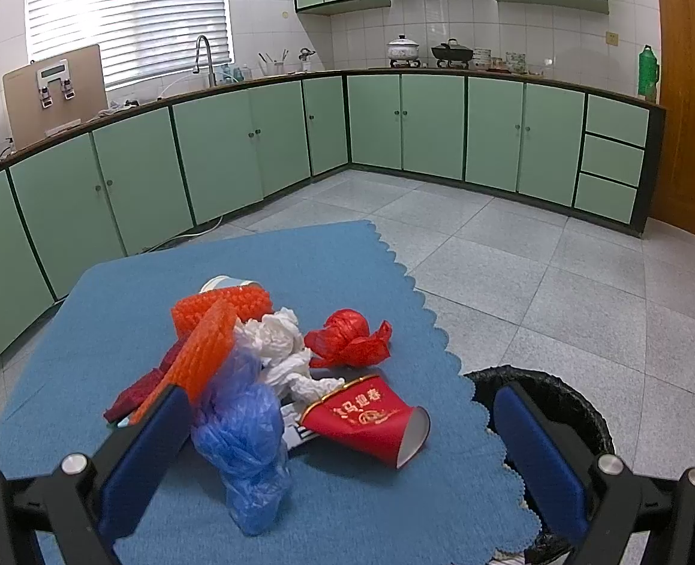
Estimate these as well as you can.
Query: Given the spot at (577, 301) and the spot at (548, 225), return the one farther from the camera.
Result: the spot at (548, 225)
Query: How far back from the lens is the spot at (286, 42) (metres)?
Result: Close to 2.49 meters.
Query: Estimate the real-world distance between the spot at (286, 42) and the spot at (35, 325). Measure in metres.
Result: ~2.65 meters
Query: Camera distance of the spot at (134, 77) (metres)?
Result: It's about 1.72 meters away.
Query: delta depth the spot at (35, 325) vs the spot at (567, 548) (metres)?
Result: Something like 0.96 meters.
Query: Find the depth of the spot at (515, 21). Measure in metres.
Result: About 1.88 meters from the camera.
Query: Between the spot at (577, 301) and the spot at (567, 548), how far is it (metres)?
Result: That's roughly 1.10 meters.
